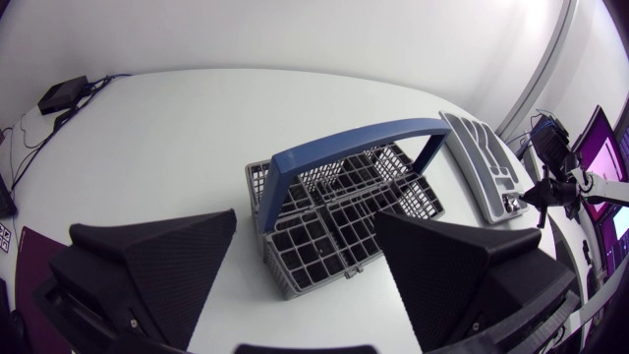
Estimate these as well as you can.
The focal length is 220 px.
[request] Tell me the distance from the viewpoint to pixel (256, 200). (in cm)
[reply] 22.3
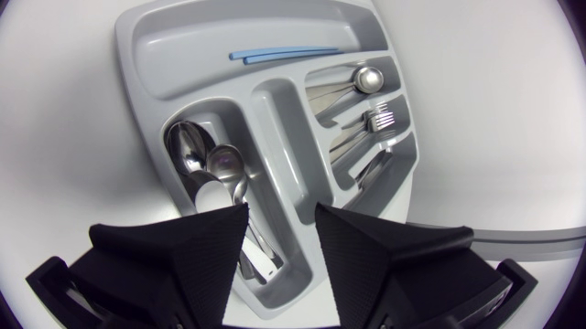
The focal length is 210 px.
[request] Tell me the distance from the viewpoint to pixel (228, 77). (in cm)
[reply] 17.2
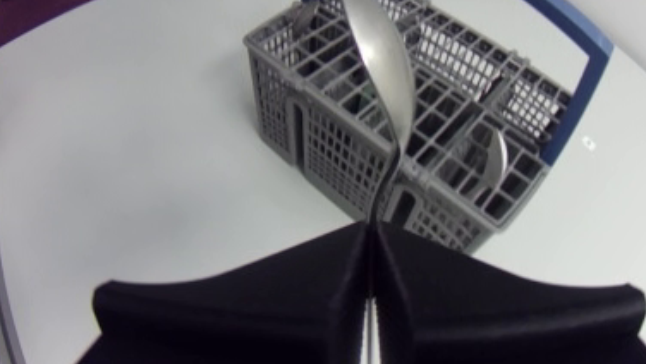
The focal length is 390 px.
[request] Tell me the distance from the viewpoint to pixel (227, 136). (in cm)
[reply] 37.0
